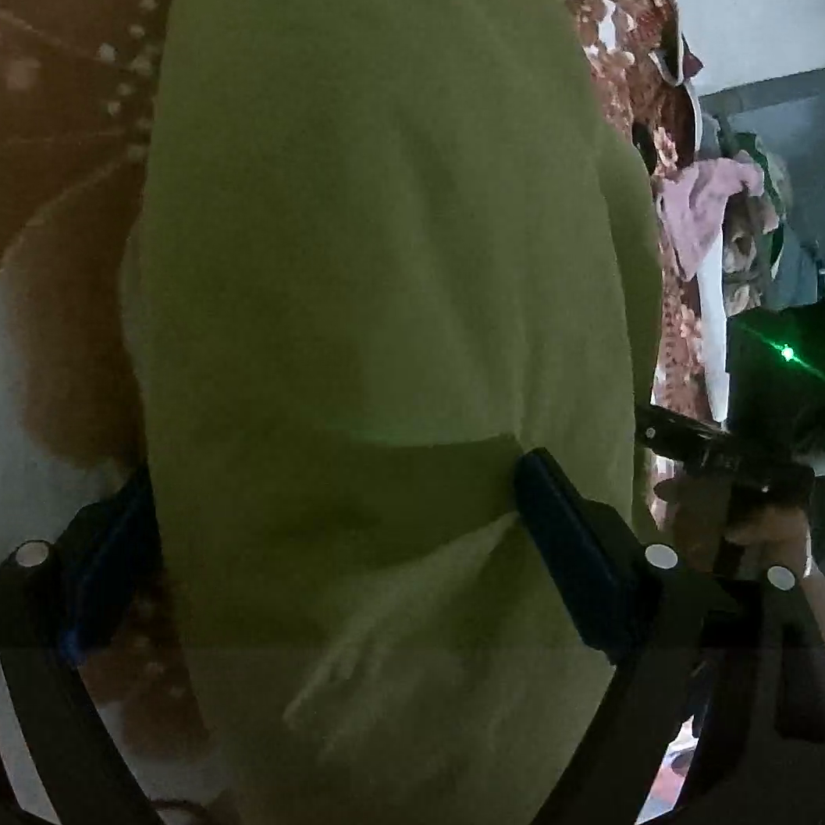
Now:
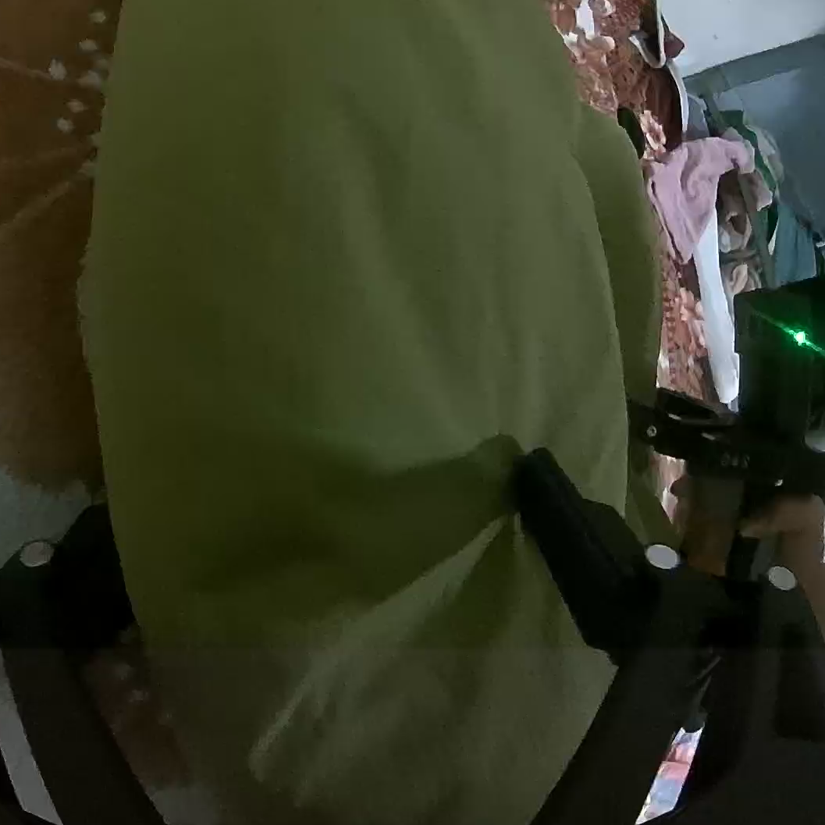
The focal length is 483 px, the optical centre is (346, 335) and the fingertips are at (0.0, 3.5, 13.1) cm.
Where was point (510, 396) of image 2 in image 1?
[532, 395]
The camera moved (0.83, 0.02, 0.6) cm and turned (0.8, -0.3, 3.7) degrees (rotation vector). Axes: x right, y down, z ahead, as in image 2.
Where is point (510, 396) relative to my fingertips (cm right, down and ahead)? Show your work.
Match in image 1: (532, 395)
Lens distortion: too large to triangulate
Depth by eye ≈ 12.5 cm
Right of the camera ≈ 4.4 cm
Down from the camera ≈ 1.6 cm
Offset = (right, down, depth) - fingertips = (4.4, 1.6, 12.5) - (0.0, 3.5, 13.1) = (4.4, -1.9, -0.6) cm
If I closed now, would that point be between the fingertips? no
